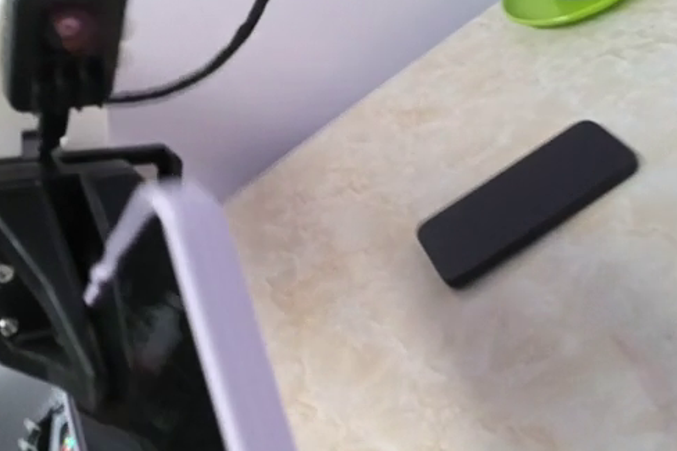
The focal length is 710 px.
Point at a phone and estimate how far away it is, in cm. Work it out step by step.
Pixel: (584, 163)
Endpoints: (433, 262), (618, 141)
Span in pixels = √((618 - 433)² + (262 - 141)²) = 221 px
Actual span ≈ 14.6 cm
Distance = focal length · actual span / span in pixels = 710 · 14.6 / 221 = 46.9 cm
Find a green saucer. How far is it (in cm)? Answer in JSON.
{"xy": [532, 4], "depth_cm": 61.3}
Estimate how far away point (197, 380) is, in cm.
12.5
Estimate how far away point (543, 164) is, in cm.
45.5
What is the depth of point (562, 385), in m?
0.346
